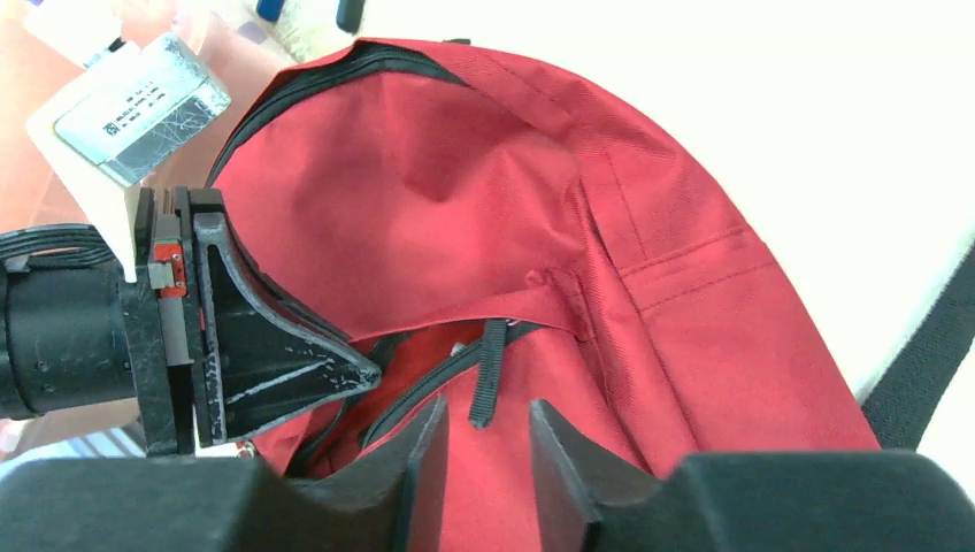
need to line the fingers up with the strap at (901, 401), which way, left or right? right
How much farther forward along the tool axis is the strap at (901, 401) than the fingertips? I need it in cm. 2.9 cm
